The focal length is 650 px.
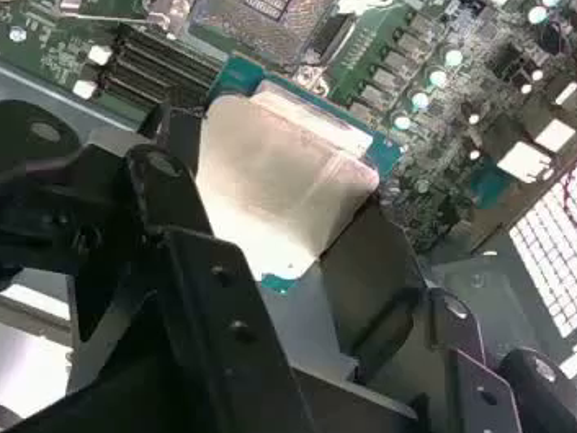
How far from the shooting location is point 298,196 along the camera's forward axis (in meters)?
0.148

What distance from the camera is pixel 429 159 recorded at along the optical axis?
363 mm

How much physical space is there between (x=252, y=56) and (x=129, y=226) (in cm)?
23.3

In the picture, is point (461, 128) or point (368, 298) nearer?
point (368, 298)

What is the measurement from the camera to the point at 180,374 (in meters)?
0.075

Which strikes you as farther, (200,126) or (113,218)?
(200,126)

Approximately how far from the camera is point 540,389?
11.0 cm

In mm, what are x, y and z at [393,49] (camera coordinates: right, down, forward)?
(51, -81, 321)

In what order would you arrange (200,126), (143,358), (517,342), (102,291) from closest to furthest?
1. (143,358)
2. (102,291)
3. (200,126)
4. (517,342)

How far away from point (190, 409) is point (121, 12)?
272mm

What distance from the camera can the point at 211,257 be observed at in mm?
88

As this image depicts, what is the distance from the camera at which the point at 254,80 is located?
13.4 cm

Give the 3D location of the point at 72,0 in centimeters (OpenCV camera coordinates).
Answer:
(-10.2, -10.2, 29.7)

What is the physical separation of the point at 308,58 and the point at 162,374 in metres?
0.263

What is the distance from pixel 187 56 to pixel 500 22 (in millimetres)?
153

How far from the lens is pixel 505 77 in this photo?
326 millimetres

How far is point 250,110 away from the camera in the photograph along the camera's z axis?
0.442 ft

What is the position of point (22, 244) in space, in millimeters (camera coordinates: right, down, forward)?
(-41, 4, 97)

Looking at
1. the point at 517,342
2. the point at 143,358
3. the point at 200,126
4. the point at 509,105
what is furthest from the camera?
the point at 509,105

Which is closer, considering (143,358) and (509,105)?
(143,358)

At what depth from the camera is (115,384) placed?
0.072 m

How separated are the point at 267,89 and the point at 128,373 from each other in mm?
75
